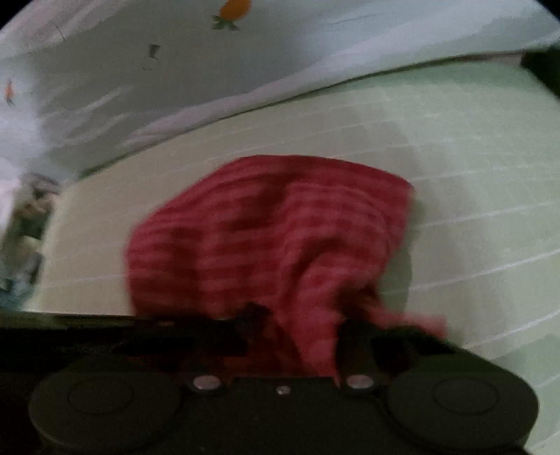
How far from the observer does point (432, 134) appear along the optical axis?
0.206 metres

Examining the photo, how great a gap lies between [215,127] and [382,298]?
0.966 feet

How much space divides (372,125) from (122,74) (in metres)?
0.309

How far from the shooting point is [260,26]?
198 mm

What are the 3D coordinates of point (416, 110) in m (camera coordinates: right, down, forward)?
(0.140, -0.144, 0.229)

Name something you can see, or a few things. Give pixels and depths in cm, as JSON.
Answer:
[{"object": "pale printed sheet", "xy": [210, 70], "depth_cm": 24.7}]

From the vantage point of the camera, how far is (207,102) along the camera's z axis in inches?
11.54

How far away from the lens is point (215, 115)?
1.028 ft

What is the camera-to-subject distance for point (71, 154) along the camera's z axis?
35.2 cm

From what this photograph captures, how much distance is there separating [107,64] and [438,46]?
0.398 meters

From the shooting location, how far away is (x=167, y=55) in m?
0.218

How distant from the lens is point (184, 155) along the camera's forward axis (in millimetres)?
307

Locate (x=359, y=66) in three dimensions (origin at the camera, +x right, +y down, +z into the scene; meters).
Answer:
(0.085, -0.205, 0.241)

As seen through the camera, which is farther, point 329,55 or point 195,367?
point 329,55

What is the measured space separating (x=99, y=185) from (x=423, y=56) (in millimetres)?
526

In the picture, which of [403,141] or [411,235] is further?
[403,141]

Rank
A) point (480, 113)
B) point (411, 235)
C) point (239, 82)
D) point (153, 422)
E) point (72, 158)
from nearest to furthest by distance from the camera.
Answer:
point (153, 422) → point (411, 235) → point (480, 113) → point (239, 82) → point (72, 158)

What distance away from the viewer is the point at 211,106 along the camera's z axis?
300mm
